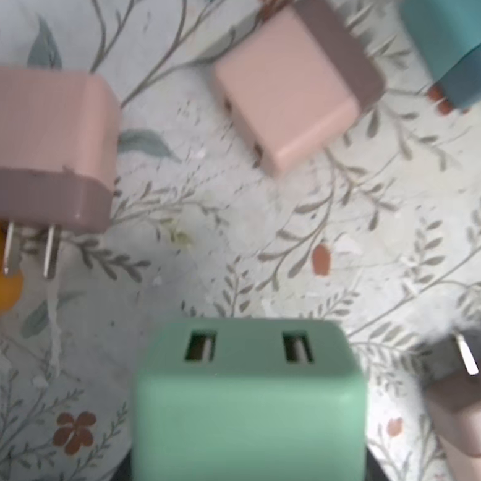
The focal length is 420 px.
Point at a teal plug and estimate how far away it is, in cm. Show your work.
Position in the image: (247, 460)
Edges: (131, 457), (365, 456)
Size in the image = √((365 − 131)² + (457 − 456)²) = 234 px
True size ≈ 3.9 cm
Distance from the camera = focal length × true size ÷ size in the image = 420 × 3.9 ÷ 234 = 7.0 cm
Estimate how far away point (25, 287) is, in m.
0.148
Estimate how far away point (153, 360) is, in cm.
7.2
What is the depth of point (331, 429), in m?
0.067
